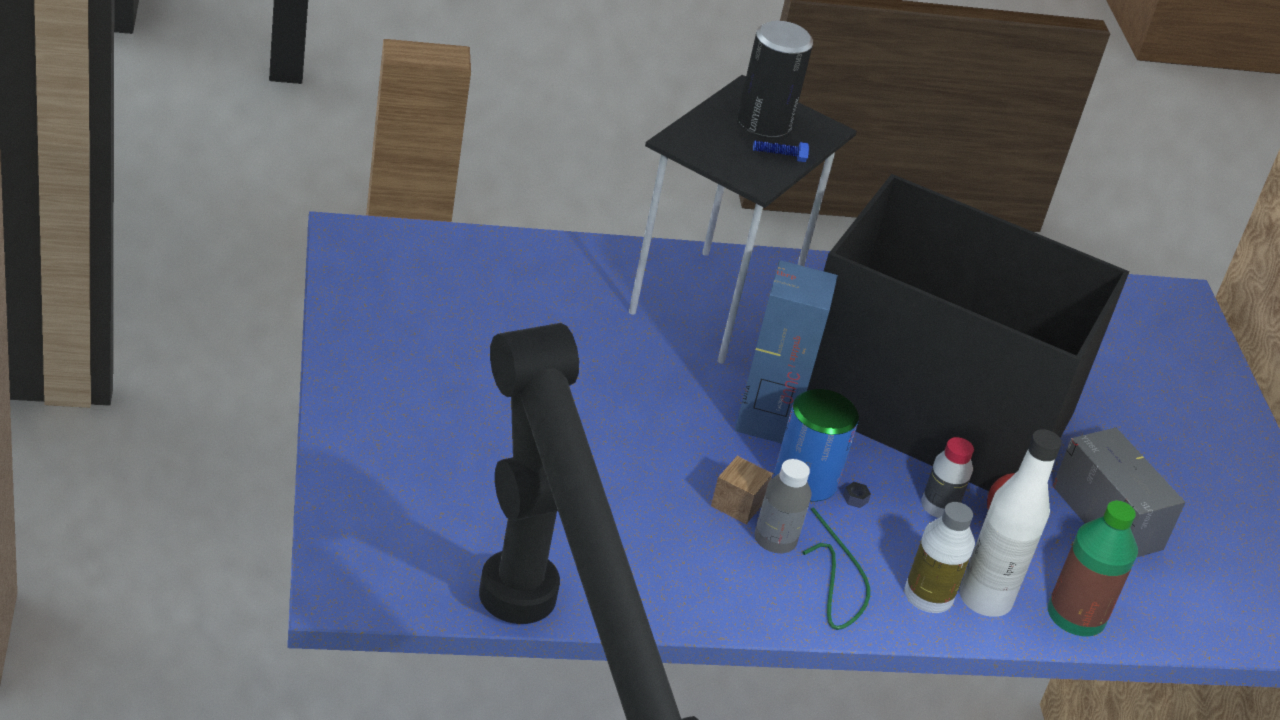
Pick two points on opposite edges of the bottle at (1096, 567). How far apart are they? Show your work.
Physical span ≈ 6.3 cm
Opposite edges: (1068, 555), (1125, 579)
Span in the image = √((1125 - 1068)² + (579 - 555)²) = 62 px
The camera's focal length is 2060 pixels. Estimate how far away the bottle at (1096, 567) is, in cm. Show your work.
Distance = focal length · physical span / span in the image = 2060 · 6.3 / 62 = 209.3 cm
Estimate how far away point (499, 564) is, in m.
2.106
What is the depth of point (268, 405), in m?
3.596
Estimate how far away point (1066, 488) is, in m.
2.375
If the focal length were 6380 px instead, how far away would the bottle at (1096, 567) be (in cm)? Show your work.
Distance = focal length · physical span / span in the image = 6380 · 6.3 / 62 = 648.3 cm
